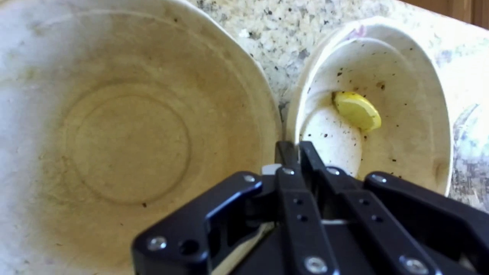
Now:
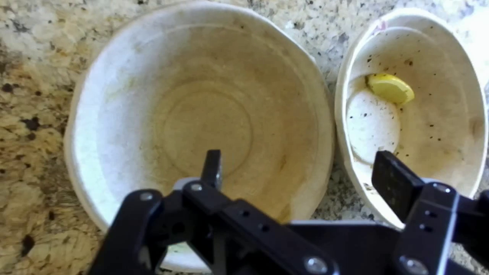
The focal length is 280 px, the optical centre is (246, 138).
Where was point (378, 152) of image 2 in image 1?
moved
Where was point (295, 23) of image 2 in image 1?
[251, 32]
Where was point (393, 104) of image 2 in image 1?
[357, 130]
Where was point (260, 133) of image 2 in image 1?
[200, 151]
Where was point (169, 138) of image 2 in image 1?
[82, 148]
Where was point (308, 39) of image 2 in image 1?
[264, 51]
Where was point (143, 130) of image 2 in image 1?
[46, 135]
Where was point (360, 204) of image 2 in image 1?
hidden
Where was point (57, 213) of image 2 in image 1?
out of view
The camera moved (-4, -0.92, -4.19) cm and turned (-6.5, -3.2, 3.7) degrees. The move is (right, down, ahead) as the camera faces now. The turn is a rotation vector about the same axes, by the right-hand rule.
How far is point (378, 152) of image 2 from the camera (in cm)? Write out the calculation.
Same point in image 1: it moved, so can't triangulate
Depth ≈ 15.3 cm
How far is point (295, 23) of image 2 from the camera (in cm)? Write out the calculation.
Same point in image 1: (251, 32)
Lens distortion: small
Corrected for the turn = (251, 32) rotated by (6.5, 3.2, -3.7) degrees = (259, -7)
Disparity in x = 259 - 295 = -36 px
Pixels from centre = 259 - 246 = 13 px
Depth = (focal length × move right - pixels from centre × move ahead) / disparity = (280 × (-4) - 13 × (-4.19)) / (-36) = (-1120 - (-54.47)) / (-36) = -1065.53 / (-36) = 29.6 cm
